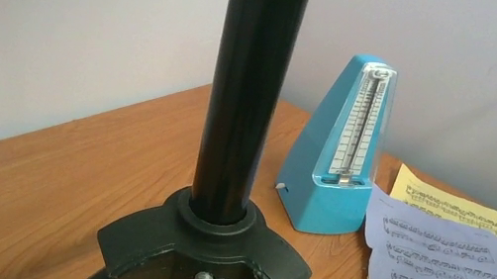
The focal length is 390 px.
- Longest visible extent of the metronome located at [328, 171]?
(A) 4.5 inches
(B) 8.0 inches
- (B) 8.0 inches
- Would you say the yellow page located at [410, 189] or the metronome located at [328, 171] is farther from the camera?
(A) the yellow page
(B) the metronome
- (A) the yellow page
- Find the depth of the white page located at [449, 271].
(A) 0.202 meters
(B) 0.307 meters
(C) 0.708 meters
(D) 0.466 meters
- (D) 0.466 meters
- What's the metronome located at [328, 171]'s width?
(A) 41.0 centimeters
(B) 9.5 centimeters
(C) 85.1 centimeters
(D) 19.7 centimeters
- (B) 9.5 centimeters
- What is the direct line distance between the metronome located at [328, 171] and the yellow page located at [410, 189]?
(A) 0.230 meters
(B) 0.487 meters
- (A) 0.230 meters
